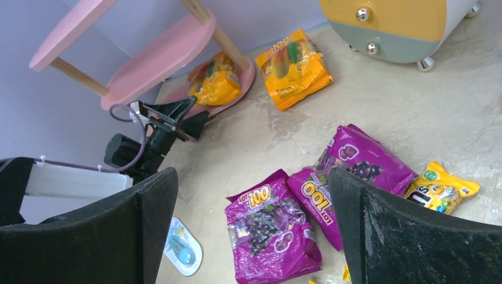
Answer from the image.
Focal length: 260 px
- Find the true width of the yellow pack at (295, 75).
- From the image, the width of the yellow pack at (295, 75) is estimated at 5.2in.
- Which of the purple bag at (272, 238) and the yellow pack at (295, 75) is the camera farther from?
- As for the purple bag at (272, 238) and the yellow pack at (295, 75), the farther away is the yellow pack.
